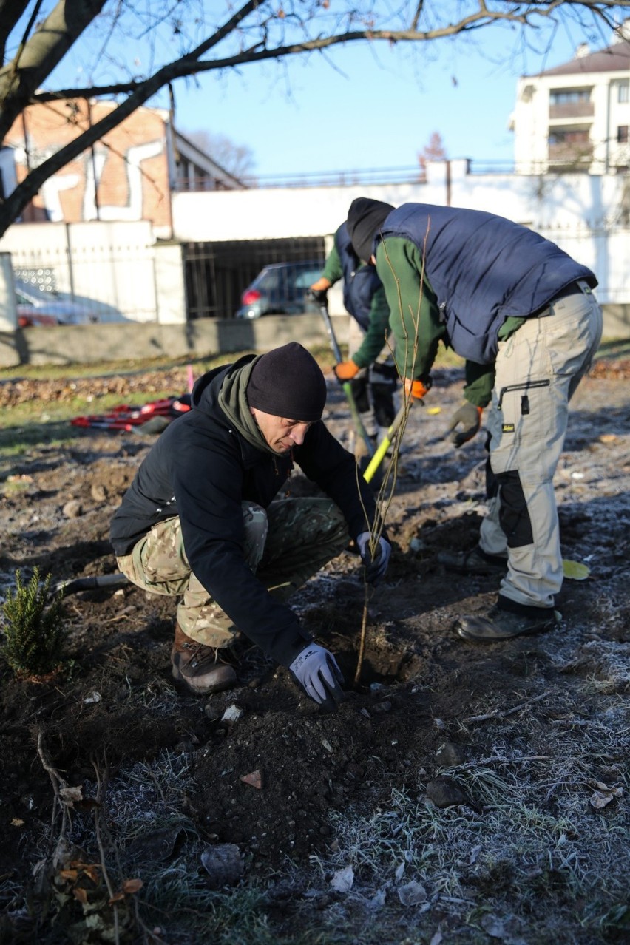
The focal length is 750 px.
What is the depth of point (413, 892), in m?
1.90
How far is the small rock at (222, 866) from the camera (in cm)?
199.5
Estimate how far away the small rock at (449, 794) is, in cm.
218.6
